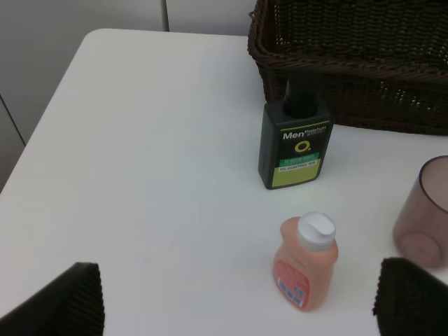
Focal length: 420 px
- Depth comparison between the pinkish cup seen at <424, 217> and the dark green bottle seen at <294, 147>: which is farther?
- For the pinkish cup seen at <424, 217> versus the dark green bottle seen at <294, 147>, the deeper object is the dark green bottle.
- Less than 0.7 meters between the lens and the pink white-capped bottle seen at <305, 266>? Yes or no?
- Yes
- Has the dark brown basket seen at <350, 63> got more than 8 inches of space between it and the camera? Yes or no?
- Yes
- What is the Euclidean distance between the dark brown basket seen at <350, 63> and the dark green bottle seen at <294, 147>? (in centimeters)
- Taking depth into account, the dark brown basket seen at <350, 63> and the dark green bottle seen at <294, 147> are 12.4 centimeters apart.
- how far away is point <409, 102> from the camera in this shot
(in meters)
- From the lens, point <409, 102> is about 0.539 meters away.
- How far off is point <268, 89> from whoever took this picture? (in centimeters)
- In camera coordinates, point <268, 89> has a depth of 55.6 centimeters.
